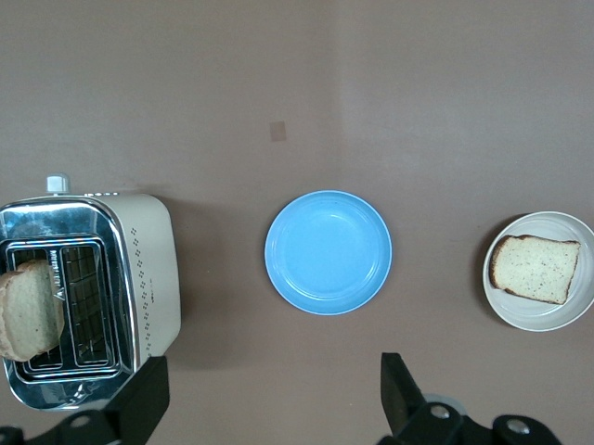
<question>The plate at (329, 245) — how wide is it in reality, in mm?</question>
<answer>199</answer>
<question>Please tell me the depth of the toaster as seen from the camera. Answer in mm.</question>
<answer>395</answer>
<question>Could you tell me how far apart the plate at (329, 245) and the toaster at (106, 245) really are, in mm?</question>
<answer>319</answer>
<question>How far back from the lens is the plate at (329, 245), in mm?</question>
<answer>578</answer>
